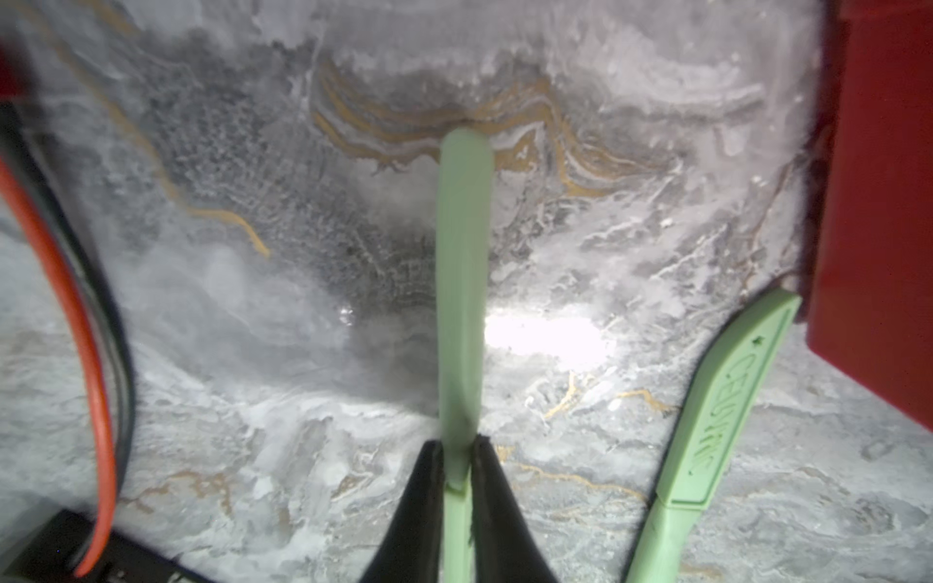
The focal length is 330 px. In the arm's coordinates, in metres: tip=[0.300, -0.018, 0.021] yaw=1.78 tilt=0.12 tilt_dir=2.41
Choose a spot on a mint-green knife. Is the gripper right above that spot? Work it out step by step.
Mint-green knife: at (736, 361)
Where the gripper would land: (460, 461)
Gap right in the picture ~ 0.086 m
Gap up in the picture ~ 0.022 m
Picture right, in the arm's axes = (cos(yaw), sin(yaw)) = (cos(1.78), sin(1.78)) = (-0.208, 0.978)
Picture up, in the arm's axes = (-sin(yaw), cos(yaw)) = (-0.978, -0.208)
Move = gap right * picture right + gap up * picture up = 0.086 * (-0.208, 0.978) + 0.022 * (-0.978, -0.208) = (-0.039, 0.080) m
Goal = tip + move = (0.300, -0.018) + (-0.039, 0.080) = (0.261, 0.062) m
Length of the move = sqrt((-0.039)**2 + 0.080**2) = 0.089 m
Lined up (within 0.02 m)? 0.089 >= 0.02, so no
